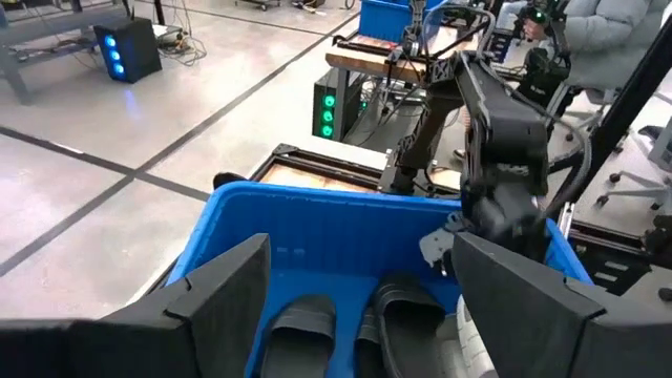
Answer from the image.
What's the horizontal offset of the bin near (314, 210) from the tool tip in this view? In inches, please. Tell me briefly.
=> About 1.9 in left.
Would the gripper still be short of the bin near (314, 210) after advancing 27 in in the direction it points?
=> no
